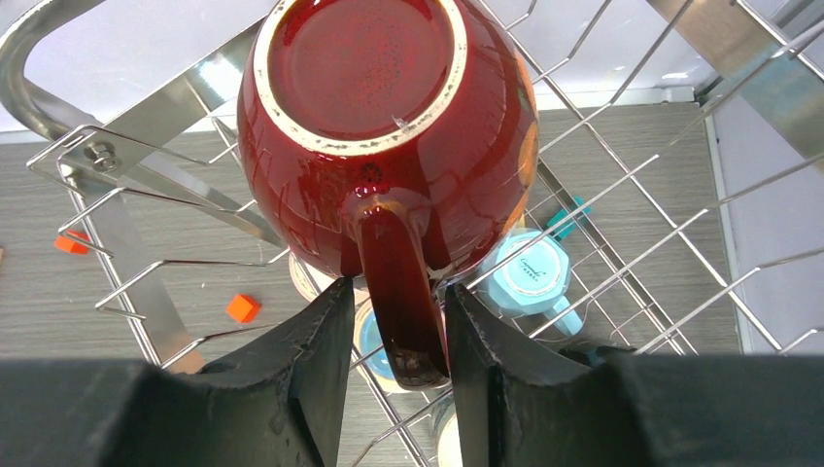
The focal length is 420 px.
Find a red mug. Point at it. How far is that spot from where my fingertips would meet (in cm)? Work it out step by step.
Where the fingertips would meet: pixel (398, 290), depth ≈ 14.9 cm
Red mug: pixel (387, 114), depth ≈ 10.3 cm
Ahead = object depth − fingertip depth = 10.3 − 14.9 = -4.6 cm
Right of the fingertips ≈ -0.2 cm
Down from the fingertips ≈ -4.9 cm
Distance = √(ahead² + right² + down²) = √((-4.6)² + (-0.2)² + (-4.9)²) = 6.7 cm
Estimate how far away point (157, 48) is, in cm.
45.2
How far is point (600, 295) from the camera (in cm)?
47.7
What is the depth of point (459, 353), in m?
0.108
